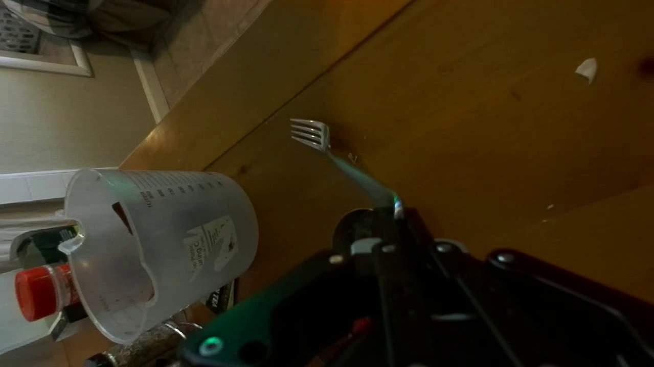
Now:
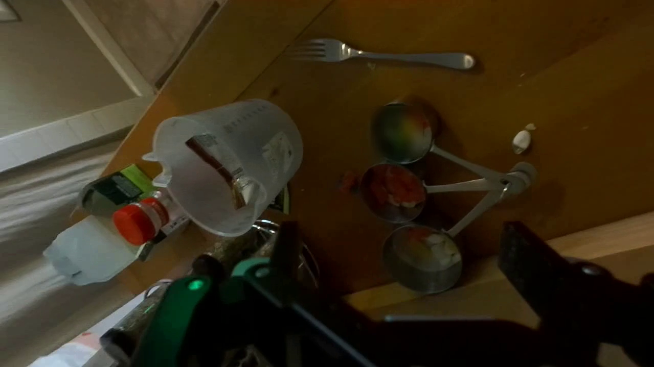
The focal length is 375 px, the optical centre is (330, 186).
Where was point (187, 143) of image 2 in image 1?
[113, 206]
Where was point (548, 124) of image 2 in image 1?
hidden
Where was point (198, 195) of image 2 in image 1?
[106, 274]
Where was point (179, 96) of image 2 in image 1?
[151, 157]
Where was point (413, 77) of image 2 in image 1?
[401, 183]
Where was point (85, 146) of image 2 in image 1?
hidden
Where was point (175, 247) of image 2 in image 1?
hidden
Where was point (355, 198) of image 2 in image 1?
hidden
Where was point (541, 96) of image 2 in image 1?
[577, 244]
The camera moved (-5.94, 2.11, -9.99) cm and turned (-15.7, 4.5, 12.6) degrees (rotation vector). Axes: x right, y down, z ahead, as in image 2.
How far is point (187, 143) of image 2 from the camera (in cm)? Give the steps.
Same point in image 1: (113, 206)
Lens distortion: small
With the camera's turn undone = (113, 206) rotated by (15.7, -4.5, -12.6) degrees = (69, 155)
Disparity in x = 69 - 187 = -118 px
Pixels from centre = 69 - 330 = -261 px
Depth = (focal length * move right - pixels from centre * move ahead) / disparity = (375 * (-5.94) - (-261) * (-9.99)) / (-118) = (-2227.5 - 2607.39) / (-118) = -4834.89 / (-118) = 41.0 cm
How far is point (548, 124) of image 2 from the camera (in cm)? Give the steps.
Same point in image 1: hidden, so can't triangulate
Depth ≈ 32.6 cm
